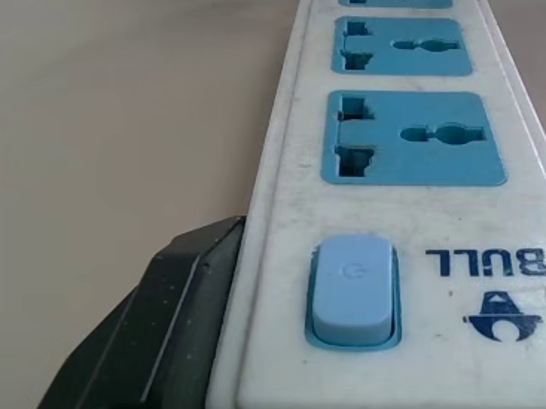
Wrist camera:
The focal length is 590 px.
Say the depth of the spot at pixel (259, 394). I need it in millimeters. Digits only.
72

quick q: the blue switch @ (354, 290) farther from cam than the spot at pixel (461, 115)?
no

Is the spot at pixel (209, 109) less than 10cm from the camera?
no

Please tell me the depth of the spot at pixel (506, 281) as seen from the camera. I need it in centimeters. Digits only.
8.1

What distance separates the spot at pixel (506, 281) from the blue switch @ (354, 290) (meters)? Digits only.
0.022

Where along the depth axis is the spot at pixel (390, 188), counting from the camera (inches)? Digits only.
4.0

